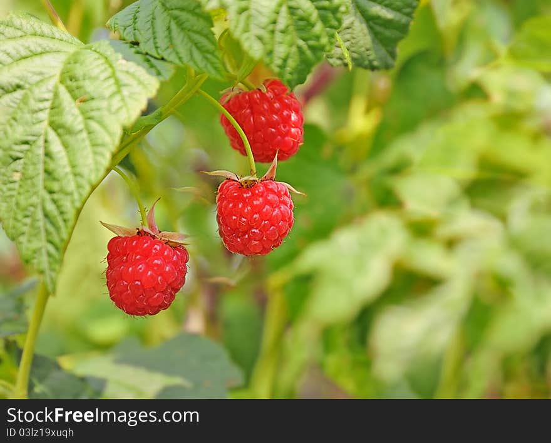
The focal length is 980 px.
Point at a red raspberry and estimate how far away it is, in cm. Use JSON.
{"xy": [265, 121], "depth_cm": 22.0}
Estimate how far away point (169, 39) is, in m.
0.200
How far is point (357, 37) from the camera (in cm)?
22.4
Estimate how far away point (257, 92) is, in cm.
22.3
